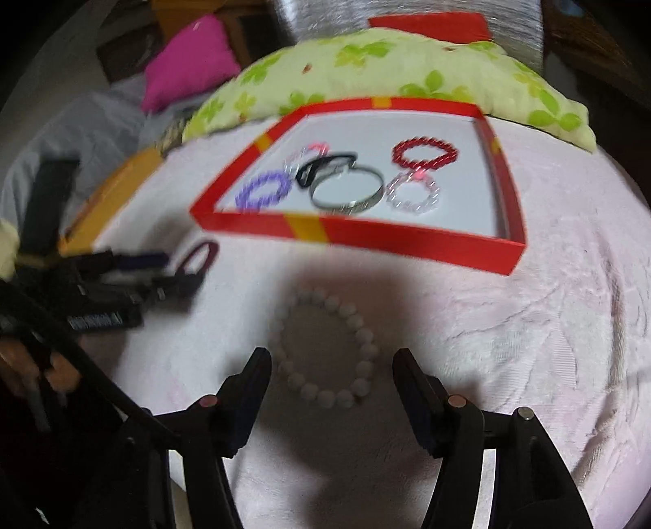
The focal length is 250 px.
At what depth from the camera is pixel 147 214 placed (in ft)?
0.98

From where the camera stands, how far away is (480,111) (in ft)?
0.70

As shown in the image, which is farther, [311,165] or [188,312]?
[311,165]

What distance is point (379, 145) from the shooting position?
231mm

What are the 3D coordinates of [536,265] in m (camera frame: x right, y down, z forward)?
(0.144, -0.015, 0.130)

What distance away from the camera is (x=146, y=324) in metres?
0.18

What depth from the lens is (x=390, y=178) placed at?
0.19 m

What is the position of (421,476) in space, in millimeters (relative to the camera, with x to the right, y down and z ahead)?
(44, 91, 88)

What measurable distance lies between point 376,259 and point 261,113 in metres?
0.44

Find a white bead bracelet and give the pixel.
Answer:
[329, 350]

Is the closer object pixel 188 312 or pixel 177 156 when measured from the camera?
pixel 188 312

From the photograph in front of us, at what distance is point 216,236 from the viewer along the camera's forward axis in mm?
213

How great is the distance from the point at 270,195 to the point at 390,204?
111mm

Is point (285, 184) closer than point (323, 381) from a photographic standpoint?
No

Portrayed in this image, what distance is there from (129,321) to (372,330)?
14.2 cm

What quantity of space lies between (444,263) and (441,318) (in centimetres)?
3.7

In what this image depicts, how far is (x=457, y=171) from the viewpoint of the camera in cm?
18.6

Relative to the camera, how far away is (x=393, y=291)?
0.14 meters
